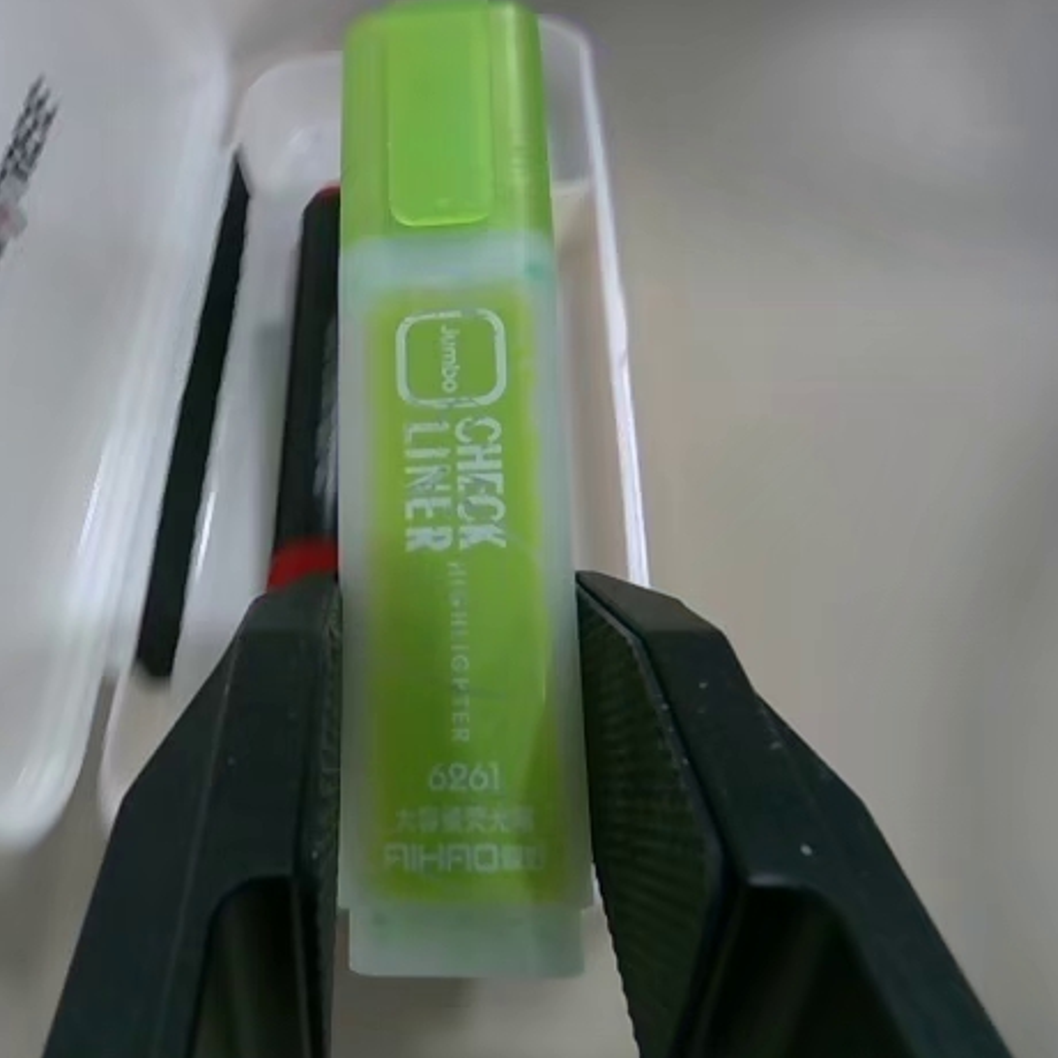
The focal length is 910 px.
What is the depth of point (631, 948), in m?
0.077
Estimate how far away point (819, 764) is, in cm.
6.5
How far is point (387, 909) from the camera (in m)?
0.090
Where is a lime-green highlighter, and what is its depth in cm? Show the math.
Position in the image: (461, 495)
Edges: (339, 487), (569, 485)
Size in pixels = sqrt((569 - 339)**2 + (487 - 485)**2) = 230 px
True size ~ 2.5 cm
Distance from the camera = focal length * true size / size in pixels = 910 * 2.5 / 230 = 9.9 cm
